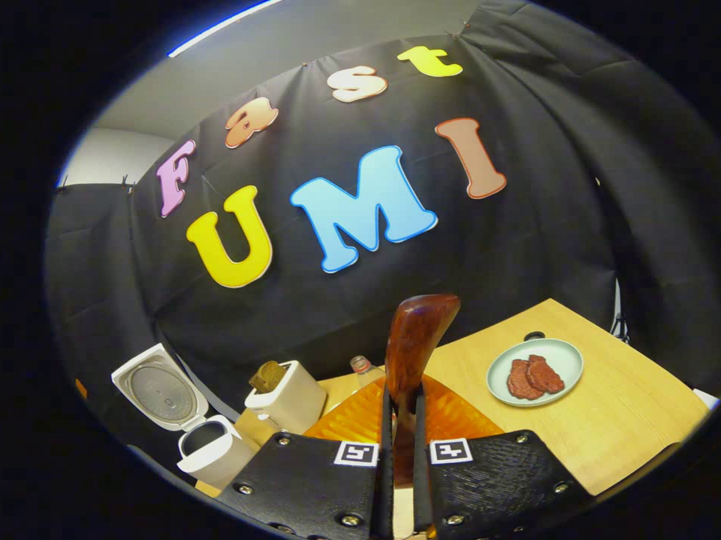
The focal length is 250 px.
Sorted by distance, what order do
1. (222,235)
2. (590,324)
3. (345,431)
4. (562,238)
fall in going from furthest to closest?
(222,235)
(562,238)
(590,324)
(345,431)

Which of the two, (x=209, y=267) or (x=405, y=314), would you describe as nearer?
(x=405, y=314)

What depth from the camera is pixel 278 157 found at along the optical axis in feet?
2.270

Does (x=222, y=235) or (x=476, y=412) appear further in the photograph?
(x=222, y=235)

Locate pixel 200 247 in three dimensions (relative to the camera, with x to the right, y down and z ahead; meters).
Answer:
(-0.612, -0.097, 0.763)

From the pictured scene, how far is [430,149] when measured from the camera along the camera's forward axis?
62.5 centimetres

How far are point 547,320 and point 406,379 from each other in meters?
0.620

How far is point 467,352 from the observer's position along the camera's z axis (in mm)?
573

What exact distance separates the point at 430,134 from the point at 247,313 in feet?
2.964

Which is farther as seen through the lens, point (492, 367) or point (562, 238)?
point (562, 238)

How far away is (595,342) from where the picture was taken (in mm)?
307

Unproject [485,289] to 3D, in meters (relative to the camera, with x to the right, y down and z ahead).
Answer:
(0.392, 0.069, 0.690)

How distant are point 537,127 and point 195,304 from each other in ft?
4.642

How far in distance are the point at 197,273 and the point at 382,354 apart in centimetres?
77.3

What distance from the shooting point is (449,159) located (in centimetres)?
62.4

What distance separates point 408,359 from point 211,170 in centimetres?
99.3

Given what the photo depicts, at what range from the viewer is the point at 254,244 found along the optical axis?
0.743 meters

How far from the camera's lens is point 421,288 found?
711 mm

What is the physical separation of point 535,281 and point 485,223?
0.297 meters

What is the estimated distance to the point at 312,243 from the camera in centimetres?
72.6

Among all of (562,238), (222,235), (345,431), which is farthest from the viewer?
(222,235)

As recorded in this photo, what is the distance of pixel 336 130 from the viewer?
2.136ft

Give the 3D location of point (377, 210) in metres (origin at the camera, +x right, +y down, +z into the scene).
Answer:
(0.046, -0.197, 0.686)
